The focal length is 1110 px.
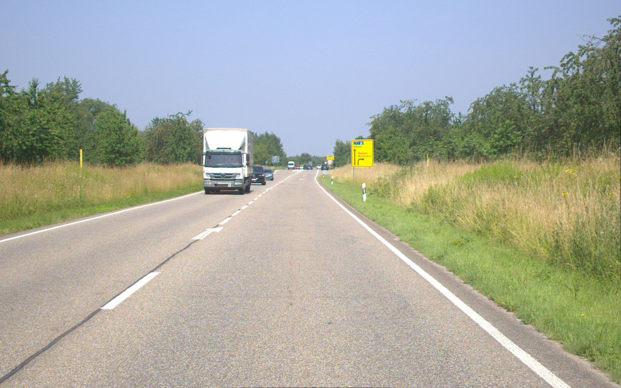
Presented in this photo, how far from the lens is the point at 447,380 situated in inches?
320

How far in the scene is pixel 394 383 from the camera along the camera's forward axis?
7915 millimetres

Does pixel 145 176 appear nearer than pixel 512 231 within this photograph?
No

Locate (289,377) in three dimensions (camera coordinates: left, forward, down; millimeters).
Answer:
(139, 8131, 1365)

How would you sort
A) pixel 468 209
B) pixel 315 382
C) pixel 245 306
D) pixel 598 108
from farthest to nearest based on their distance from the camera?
pixel 598 108
pixel 468 209
pixel 245 306
pixel 315 382

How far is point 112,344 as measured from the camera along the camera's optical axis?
31.5 ft

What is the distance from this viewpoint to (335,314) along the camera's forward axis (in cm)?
1167

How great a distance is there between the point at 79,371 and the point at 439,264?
10127 millimetres

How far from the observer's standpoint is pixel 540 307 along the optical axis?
11642mm

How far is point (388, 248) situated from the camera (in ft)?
68.0

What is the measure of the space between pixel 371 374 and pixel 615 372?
6.08 feet

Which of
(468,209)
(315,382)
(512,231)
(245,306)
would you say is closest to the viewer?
(315,382)

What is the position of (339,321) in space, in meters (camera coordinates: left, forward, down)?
(-0.31, 11.14, 1.31)

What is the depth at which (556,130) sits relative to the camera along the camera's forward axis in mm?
74558

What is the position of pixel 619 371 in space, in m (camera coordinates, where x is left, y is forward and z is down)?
(-2.35, 8.38, 1.36)

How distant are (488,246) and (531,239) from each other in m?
0.84

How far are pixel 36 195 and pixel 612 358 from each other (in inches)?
1096

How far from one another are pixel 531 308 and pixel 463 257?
18.5ft

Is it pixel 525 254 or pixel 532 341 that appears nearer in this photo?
pixel 532 341

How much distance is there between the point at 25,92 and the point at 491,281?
216ft

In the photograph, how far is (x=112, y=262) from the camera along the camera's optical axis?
17.4 meters

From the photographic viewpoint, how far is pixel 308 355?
9154 millimetres

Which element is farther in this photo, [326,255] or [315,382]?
[326,255]
